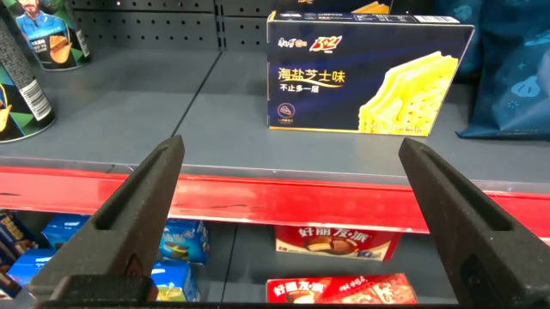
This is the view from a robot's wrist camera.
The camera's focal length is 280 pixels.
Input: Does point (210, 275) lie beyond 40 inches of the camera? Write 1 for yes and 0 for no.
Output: 0
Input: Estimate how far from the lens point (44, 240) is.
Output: The depth is 56.7 centimeters.
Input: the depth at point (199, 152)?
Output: I'd say 26.2 centimeters.
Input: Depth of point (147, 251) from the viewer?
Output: It's 8.6 centimeters away.
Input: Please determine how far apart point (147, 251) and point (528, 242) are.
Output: The distance is about 10.5 centimeters.
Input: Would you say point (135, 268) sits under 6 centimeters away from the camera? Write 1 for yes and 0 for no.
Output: 0
